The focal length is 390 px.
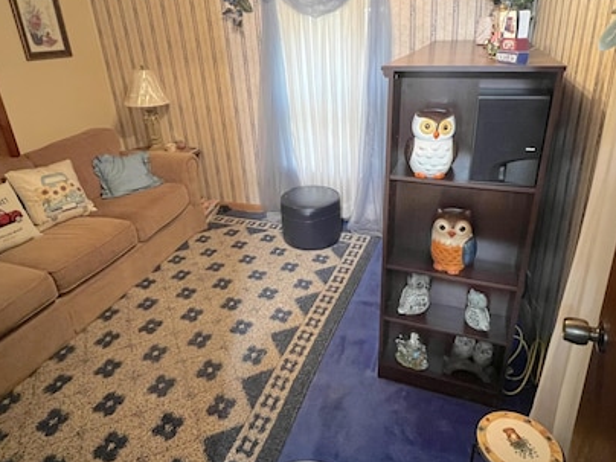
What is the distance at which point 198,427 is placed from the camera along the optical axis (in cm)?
167

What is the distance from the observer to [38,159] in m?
2.60

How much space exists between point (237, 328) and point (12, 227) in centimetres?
139

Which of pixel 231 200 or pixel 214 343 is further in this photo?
pixel 231 200

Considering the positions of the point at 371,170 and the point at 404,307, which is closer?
the point at 404,307

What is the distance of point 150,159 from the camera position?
297cm

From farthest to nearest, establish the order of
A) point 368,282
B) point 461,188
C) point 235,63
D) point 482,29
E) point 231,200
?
point 231,200 → point 235,63 → point 368,282 → point 482,29 → point 461,188

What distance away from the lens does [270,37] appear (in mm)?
2716

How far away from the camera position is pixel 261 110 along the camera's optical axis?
2948 mm

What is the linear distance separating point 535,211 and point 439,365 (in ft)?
2.69

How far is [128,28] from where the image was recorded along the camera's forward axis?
10.1 ft

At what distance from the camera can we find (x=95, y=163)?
2.83m

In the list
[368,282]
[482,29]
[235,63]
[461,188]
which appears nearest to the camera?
[461,188]

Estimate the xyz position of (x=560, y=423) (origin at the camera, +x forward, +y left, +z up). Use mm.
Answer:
(1166, -716, -537)

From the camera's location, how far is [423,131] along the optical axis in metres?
1.37

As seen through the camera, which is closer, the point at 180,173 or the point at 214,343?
the point at 214,343

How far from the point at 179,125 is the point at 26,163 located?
117cm

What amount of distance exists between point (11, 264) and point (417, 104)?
2.13 meters

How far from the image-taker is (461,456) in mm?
1520

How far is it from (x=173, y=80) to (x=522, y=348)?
3043 millimetres

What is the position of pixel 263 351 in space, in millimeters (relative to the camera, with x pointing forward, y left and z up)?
(2018, 222, -586)

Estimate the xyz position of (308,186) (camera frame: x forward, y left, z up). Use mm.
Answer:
(3023, -8, 356)

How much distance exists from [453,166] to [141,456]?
1622mm
